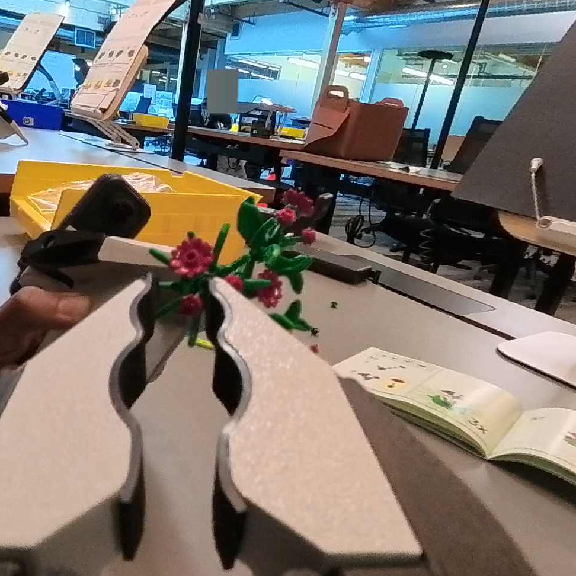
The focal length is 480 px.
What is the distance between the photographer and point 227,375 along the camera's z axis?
4.04 inches

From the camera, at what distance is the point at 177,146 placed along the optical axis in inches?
71.41

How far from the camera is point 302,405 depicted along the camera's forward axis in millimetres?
88

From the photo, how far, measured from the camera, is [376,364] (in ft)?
1.538

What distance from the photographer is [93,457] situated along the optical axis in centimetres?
6.9

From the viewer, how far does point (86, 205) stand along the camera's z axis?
304 mm
